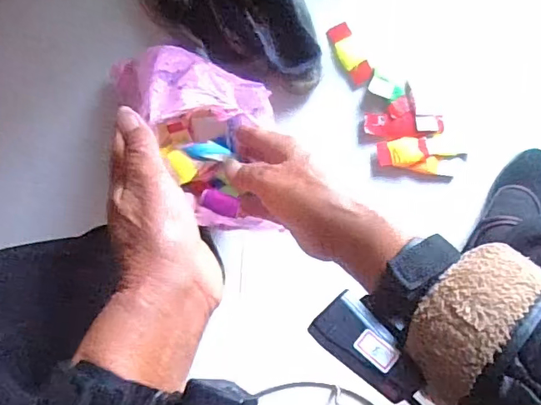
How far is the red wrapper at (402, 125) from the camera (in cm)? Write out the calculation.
Edges: (360, 127), (444, 127)
Real size ≈ 11.2 cm
Size in pixels = 444 - 360 = 84 px
Focal length ≈ 500 px
Depth = focal length * real size / size in pixels = 500 * 11.2 / 84 = 66.7 cm
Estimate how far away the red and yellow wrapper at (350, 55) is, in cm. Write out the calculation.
Edges: (333, 26), (366, 85)
Real size ≈ 8.9 cm
Size in pixels = sqrt((366 - 333)^2 + (85 - 26)^2) = 68 px
Depth = focal length * real size / size in pixels = 500 * 8.9 / 68 = 65.4 cm
